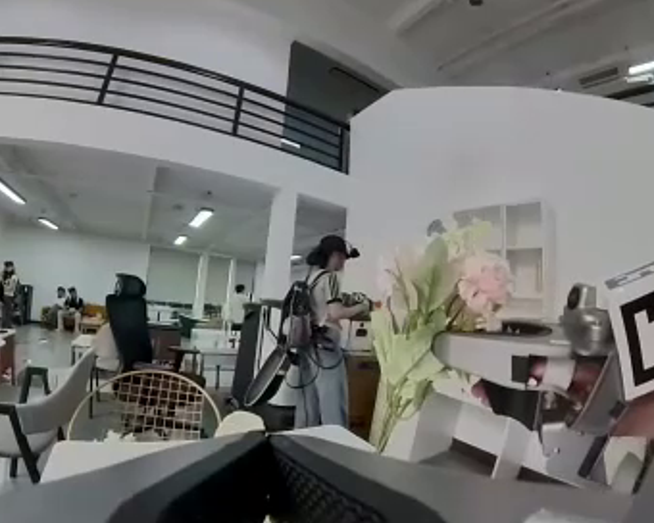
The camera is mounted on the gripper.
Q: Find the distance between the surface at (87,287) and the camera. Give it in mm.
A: 4577
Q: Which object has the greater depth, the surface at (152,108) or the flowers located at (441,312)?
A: surface at (152,108)
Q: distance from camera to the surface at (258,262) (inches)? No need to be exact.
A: 223
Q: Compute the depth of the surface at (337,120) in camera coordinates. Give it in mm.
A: 3993
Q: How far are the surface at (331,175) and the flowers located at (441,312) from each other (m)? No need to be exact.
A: 3.69
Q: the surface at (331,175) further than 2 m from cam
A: Yes
